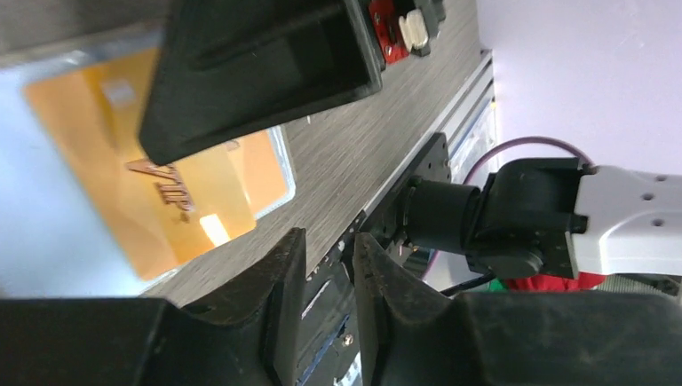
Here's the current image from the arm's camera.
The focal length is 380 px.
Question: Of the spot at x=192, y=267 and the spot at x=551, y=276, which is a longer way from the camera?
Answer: The spot at x=551, y=276.

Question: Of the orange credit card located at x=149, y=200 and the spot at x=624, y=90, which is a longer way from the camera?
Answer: The spot at x=624, y=90.

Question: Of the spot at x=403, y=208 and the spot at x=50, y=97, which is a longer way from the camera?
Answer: The spot at x=403, y=208.

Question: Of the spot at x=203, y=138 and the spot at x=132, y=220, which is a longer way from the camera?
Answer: The spot at x=132, y=220.

